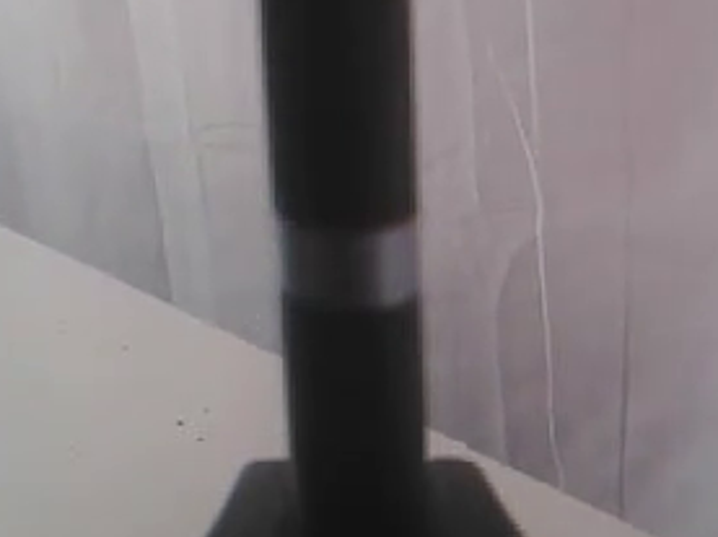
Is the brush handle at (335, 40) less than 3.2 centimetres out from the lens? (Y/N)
N.
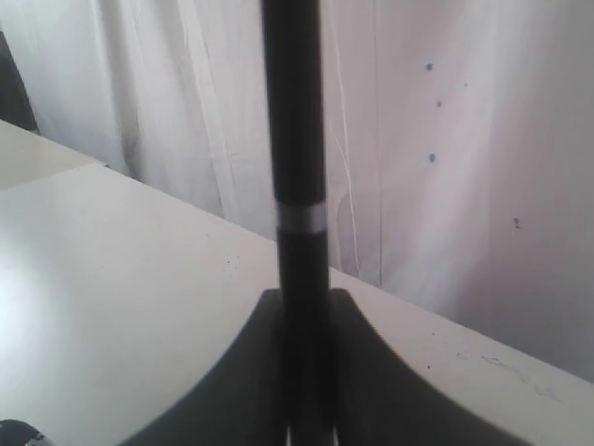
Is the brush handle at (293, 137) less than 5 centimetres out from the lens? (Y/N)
N.
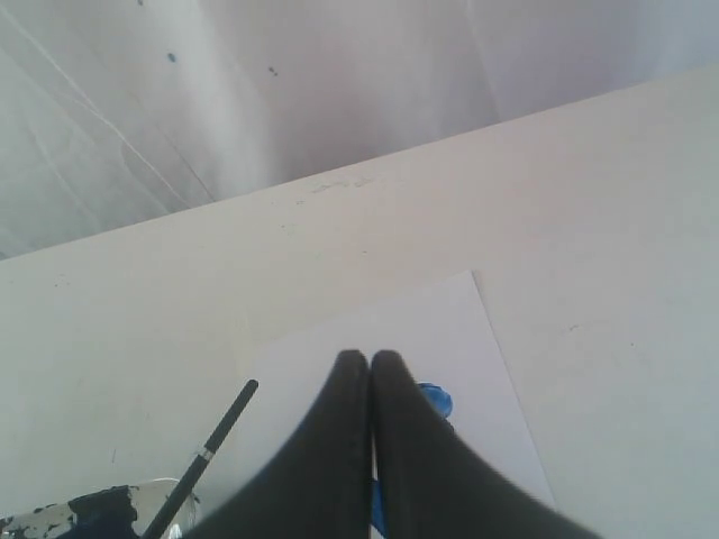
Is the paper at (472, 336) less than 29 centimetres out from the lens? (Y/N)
N.
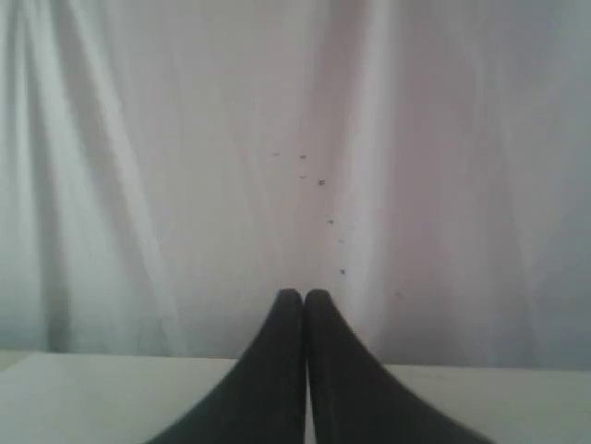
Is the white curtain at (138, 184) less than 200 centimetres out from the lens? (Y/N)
Y.
